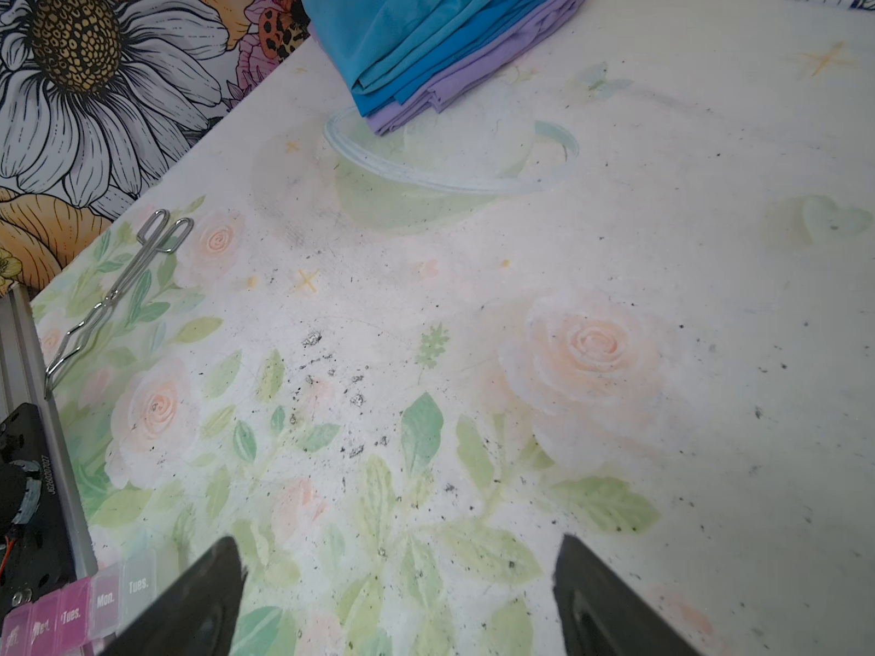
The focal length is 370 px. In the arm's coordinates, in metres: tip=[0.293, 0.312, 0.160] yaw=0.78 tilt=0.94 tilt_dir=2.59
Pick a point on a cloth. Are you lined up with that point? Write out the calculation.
Cloth: at (460, 80)
Where the gripper would land if lowered vertically: (471, 540)
Offset right in the picture ≈ 0.027 m (as if seen from straight overhead; perspective puts the point's pixel left of the landing spot)
Offset up in the picture ≈ 0.373 m
Picture right, in the arm's axes = (cos(yaw), sin(yaw)) = (cos(0.78), sin(0.78)) = (0.711, 0.703)
Picture up, in the arm's axes = (-sin(yaw), cos(yaw)) = (-0.703, 0.711)
Move = offset right * picture right + offset up * picture up = 0.027 * (0.711, 0.703) + 0.373 * (-0.703, 0.711) = (-0.243, 0.284) m
New position = tip + move = (0.293, 0.312) + (-0.243, 0.284) = (0.050, 0.596) m
Length of the move = sqrt((-0.243)^2 + 0.284^2) = 0.374 m
Lined up (within 0.02 m)? 0.374 >= 0.02, so no
